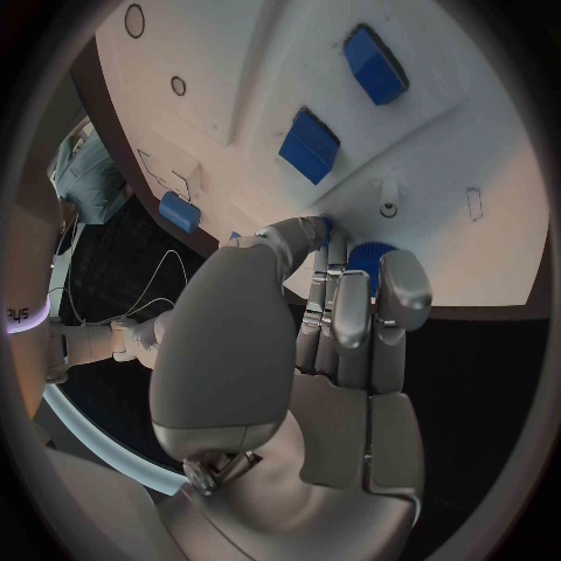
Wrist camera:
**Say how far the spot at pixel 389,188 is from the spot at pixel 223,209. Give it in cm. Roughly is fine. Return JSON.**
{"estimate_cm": 17}

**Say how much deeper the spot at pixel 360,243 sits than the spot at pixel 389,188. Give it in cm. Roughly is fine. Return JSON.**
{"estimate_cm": 6}

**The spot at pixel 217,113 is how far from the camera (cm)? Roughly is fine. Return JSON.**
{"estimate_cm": 7}

